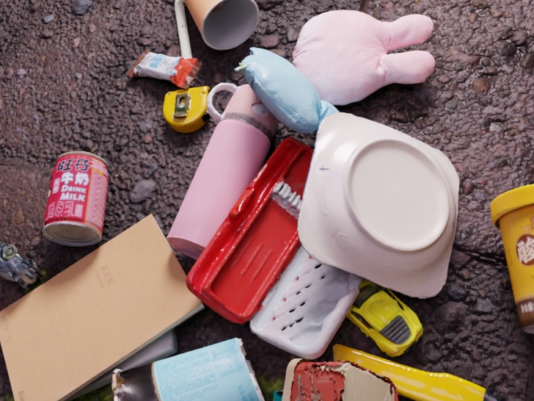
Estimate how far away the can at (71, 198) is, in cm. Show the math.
Endpoints: (83, 151), (70, 246)
Real size ≈ 11.0 cm
Size in the image = √((83 - 70)² + (246 - 151)²) = 96 px
Focal length ≈ 670 px
Depth = focal length · real size / size in the image = 670 · 11.0 / 96 = 76.8 cm
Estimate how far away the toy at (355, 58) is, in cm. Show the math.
Endpoints: (292, 60), (435, 60)
Real size ≈ 16.3 cm
Size in the image = 435 - 292 = 143 px
Depth = focal length · real size / size in the image = 670 · 16.3 / 143 = 76.4 cm
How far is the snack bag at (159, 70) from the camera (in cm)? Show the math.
Endpoints: (131, 65), (196, 74)
Real size ≈ 8.3 cm
Size in the image = √((196 - 131)² + (74 - 65)²) = 66 px
Depth = focal length · real size / size in the image = 670 · 8.3 / 66 = 84.3 cm
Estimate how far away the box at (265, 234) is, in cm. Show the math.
Endpoints: (311, 148), (206, 305)
Real size ≈ 18.7 cm
Size in the image = √((311 - 206)² + (305 - 148)²) = 189 px
Depth = focal length · real size / size in the image = 670 · 18.7 / 189 = 66.3 cm
